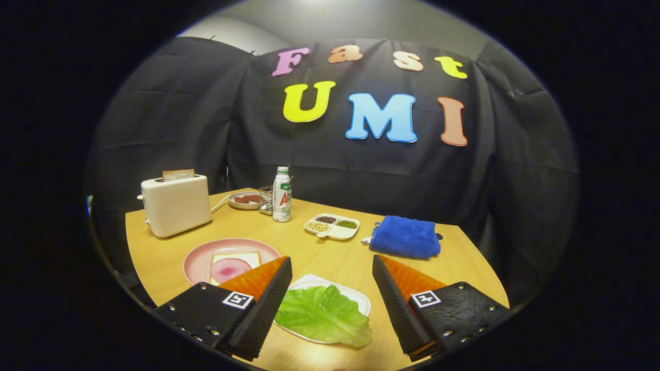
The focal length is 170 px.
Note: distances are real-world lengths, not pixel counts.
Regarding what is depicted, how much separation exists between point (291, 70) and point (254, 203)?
37.96 inches

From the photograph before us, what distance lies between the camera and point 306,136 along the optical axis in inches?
31.97

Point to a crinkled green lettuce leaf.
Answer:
[322, 314]

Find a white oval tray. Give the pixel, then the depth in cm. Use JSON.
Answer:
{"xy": [361, 300], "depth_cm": 20.4}

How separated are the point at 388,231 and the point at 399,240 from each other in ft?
0.133

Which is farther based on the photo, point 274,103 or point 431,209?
point 274,103

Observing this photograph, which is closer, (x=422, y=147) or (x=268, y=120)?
(x=422, y=147)

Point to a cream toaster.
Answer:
[175, 206]

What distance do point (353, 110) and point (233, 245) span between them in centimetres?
79.0

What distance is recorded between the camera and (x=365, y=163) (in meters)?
0.748

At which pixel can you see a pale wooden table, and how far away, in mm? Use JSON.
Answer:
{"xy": [340, 255], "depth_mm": 366}

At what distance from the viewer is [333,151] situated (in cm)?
78.4

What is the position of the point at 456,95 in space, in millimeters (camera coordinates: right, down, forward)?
(626, -543, 531)

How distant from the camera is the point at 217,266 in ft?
0.695

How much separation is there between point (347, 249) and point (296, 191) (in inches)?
21.53

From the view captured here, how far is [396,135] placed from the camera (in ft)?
2.248

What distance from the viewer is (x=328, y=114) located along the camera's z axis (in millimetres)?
763

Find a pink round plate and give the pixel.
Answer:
(198, 263)

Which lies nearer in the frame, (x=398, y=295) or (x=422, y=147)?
(x=398, y=295)

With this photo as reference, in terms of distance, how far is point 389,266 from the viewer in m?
0.117

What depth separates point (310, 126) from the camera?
79.8 cm

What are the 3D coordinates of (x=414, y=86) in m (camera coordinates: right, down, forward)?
(0.400, -0.585, 0.605)
